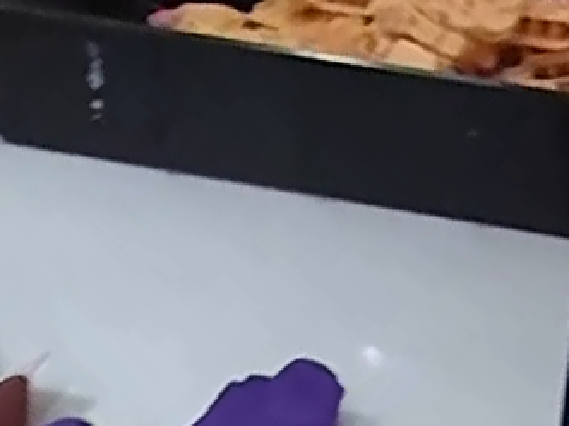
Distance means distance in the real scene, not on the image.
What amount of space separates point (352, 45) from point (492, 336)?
0.336 metres

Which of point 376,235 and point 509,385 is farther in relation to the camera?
point 376,235

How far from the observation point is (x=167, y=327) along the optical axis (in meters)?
0.561

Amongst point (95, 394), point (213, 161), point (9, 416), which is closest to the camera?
point (9, 416)

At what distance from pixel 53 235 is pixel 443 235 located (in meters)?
0.246

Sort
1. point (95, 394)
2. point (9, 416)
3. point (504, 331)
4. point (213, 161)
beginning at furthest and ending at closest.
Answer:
point (213, 161) → point (504, 331) → point (95, 394) → point (9, 416)

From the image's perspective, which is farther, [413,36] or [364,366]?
[413,36]

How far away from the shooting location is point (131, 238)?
639 mm

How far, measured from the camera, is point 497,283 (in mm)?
625

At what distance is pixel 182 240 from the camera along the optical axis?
64.2 centimetres

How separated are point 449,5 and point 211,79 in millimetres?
194

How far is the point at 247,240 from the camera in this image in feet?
2.123

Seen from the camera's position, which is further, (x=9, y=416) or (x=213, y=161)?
(x=213, y=161)

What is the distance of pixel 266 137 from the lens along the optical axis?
0.710 metres

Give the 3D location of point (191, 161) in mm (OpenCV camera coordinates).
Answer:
(-65, -35, 723)

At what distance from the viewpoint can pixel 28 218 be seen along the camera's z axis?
65.5 centimetres

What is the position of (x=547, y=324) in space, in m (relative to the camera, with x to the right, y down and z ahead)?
(0.152, 0.064, 0.590)

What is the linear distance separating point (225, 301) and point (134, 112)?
181 mm

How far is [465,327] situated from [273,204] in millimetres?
178

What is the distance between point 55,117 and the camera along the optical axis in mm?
718

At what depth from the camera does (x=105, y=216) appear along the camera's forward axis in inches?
25.91

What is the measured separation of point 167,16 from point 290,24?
0.352 ft

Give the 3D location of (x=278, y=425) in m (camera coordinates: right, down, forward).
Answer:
(-0.003, 0.096, 0.461)
